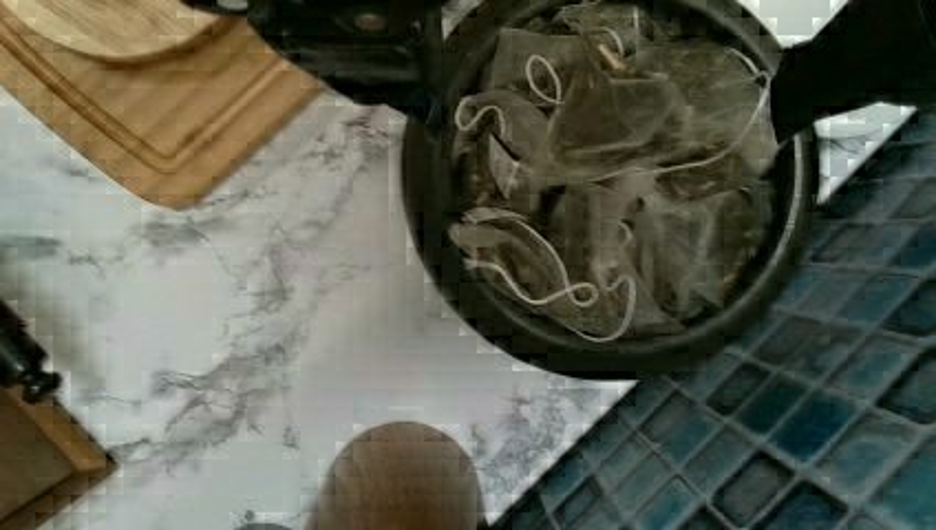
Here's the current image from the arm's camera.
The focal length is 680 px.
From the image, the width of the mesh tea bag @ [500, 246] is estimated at 23 mm.
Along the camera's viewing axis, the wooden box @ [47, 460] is 346 mm out.
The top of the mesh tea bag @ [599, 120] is 165 mm above the countertop.
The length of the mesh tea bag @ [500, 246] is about 52 mm.
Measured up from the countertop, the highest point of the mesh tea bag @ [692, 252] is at 144 mm.
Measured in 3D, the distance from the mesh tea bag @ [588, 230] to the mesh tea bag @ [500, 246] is 38 mm.
